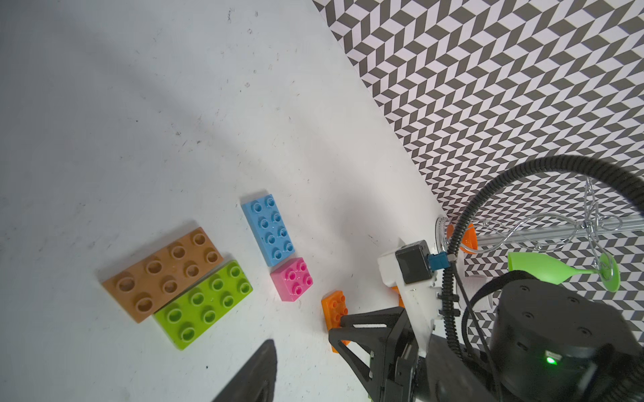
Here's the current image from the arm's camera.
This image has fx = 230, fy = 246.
Which one is more in the foreground, the surface at (261,14) or the surface at (339,107)?
A) the surface at (339,107)
B) the surface at (261,14)
B

The surface at (223,385) closer than 80 mm to the lens?
A) No
B) Yes
A

In terms of distance to the camera, which is greater: the surface at (245,161) or the surface at (332,111)?
A) the surface at (332,111)
B) the surface at (245,161)
A

please estimate depth for the surface at (521,14)
A) 358 mm
B) 1451 mm
C) 178 mm
D) 721 mm
A

So how far away from us is the surface at (159,50) in this picture?
A) 196 mm
B) 106 mm
A

Give the 3D distance separating the surface at (521,14) and the surface at (159,50).
A) 1466 mm
B) 502 mm
C) 2504 mm
D) 858 mm
B

